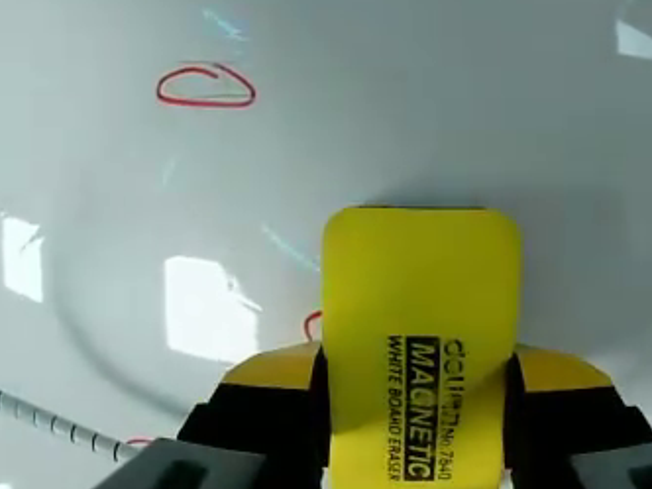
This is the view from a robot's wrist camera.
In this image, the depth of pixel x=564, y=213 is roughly 4 inches.
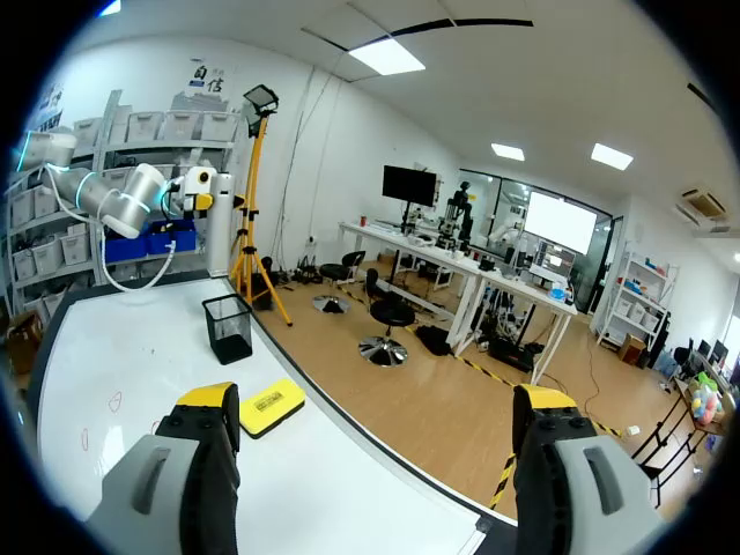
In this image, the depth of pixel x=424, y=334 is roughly 83 inches.
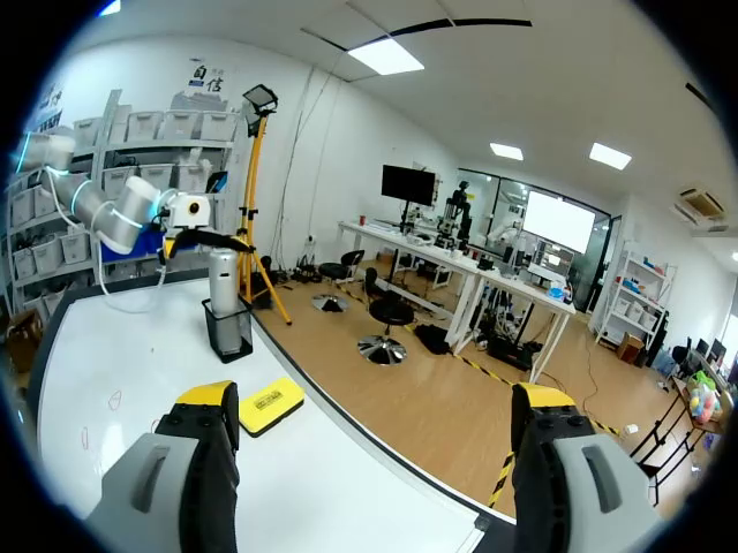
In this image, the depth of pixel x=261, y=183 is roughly 90 inches.
